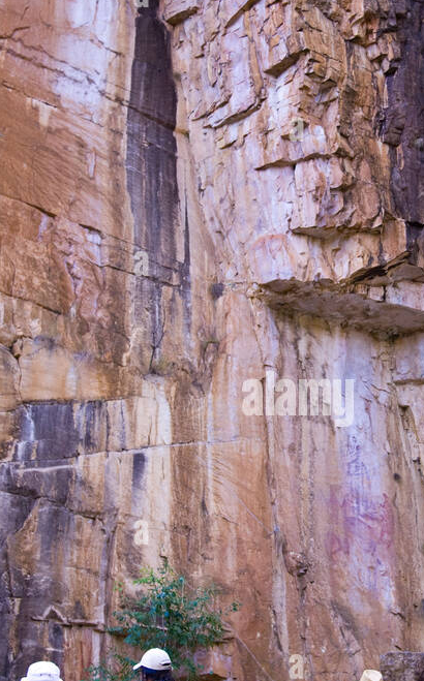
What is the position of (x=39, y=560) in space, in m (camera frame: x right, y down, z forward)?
(-2.39, 3.06, 17.52)

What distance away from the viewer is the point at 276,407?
2004 cm

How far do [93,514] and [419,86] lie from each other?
8865 millimetres

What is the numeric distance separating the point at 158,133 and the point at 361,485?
22.4 feet

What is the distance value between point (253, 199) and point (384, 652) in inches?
297

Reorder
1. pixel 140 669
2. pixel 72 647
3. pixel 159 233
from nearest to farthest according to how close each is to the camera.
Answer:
pixel 140 669 < pixel 72 647 < pixel 159 233

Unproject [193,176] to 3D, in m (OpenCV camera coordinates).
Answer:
(-0.29, -2.74, 21.52)

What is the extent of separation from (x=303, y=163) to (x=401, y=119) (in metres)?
1.91

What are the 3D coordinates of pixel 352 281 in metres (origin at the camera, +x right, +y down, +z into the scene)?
(2.21, -0.93, 19.94)

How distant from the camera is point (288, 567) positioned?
19.2 m

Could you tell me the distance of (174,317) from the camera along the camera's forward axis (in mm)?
20395

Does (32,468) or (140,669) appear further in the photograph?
(32,468)

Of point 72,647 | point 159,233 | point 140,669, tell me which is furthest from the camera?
point 159,233

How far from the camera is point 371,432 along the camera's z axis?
20.8m

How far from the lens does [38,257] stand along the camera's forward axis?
64.2ft

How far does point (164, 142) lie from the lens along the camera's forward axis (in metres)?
21.7

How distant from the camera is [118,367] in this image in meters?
19.5

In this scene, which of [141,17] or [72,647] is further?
[141,17]

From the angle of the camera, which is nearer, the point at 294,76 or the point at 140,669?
the point at 140,669

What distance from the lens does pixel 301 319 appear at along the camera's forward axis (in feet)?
68.1

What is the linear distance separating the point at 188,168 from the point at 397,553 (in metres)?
7.32

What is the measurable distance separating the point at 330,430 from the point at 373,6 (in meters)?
6.84

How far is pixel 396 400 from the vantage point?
21.3m
